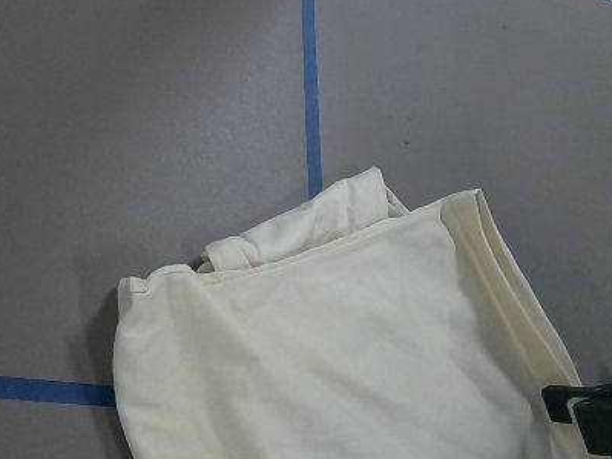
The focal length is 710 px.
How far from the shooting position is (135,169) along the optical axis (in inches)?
15.09

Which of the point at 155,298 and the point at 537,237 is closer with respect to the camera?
the point at 155,298

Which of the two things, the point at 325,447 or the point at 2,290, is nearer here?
the point at 2,290

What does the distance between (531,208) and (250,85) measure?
22.7 cm

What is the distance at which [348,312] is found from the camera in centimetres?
40.2

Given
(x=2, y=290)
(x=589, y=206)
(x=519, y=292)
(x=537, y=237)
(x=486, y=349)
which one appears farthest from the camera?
(x=589, y=206)

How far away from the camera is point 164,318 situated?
347 millimetres

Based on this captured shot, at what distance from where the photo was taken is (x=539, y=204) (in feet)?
1.754

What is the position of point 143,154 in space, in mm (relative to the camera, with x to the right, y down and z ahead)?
(-90, -42, 389)

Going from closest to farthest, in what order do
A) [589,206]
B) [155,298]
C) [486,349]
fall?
[155,298]
[486,349]
[589,206]

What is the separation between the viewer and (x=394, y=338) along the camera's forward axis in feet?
1.355

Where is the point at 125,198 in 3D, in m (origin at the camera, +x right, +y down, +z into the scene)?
(-0.096, -0.016, 0.374)

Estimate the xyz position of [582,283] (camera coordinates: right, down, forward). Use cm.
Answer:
(19.7, 3.8, 52.7)

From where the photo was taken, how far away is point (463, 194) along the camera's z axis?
0.487 meters

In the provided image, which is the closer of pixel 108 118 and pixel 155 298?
pixel 155 298

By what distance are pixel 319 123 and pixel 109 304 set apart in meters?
0.187

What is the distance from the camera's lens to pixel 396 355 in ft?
1.341

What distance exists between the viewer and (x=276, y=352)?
0.368 metres

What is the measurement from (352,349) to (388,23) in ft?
0.840

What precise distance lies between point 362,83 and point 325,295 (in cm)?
16.8

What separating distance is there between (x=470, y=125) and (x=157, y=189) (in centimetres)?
25.3

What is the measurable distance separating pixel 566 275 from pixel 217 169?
269mm

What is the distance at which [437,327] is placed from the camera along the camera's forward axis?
1.423 ft
